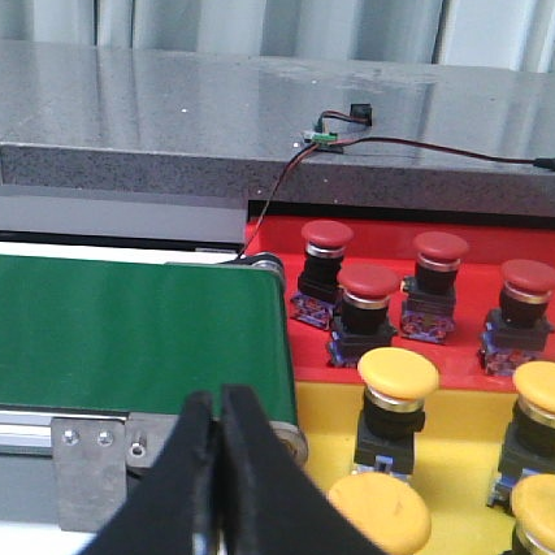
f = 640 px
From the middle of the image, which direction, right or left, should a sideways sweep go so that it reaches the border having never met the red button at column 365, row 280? left
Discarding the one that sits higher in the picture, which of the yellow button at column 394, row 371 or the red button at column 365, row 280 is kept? the yellow button
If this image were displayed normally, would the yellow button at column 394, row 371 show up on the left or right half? right
